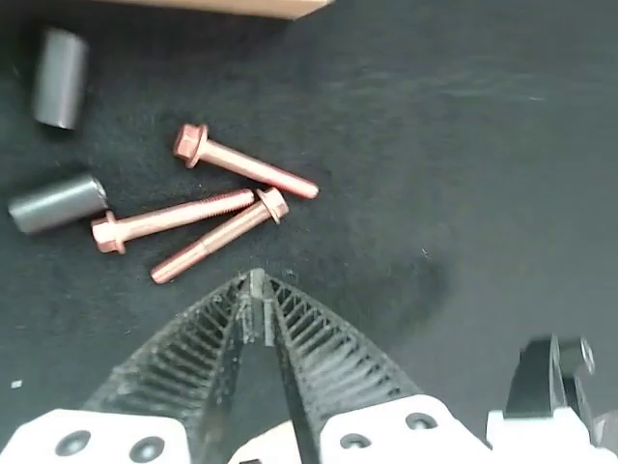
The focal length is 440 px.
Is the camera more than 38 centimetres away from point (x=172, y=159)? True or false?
False
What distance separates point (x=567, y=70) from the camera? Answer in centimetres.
25.0 centimetres.
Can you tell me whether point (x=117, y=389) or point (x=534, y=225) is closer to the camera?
Point (x=117, y=389) sits closer.
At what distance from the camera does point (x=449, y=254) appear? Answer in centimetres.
25.1 centimetres, roughly.
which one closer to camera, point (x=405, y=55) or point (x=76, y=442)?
Pretty sure it's point (x=76, y=442).
